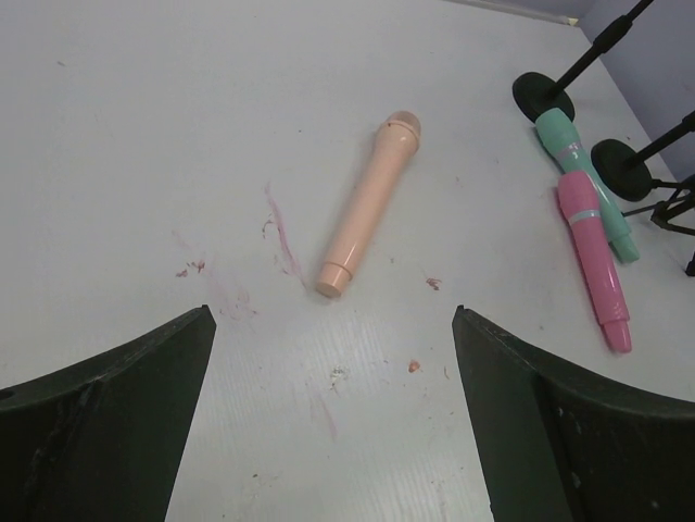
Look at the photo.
### How far is the peach plastic microphone at (x=396, y=144) from where the fingertips are, in cm?
approximately 33.9 centimeters

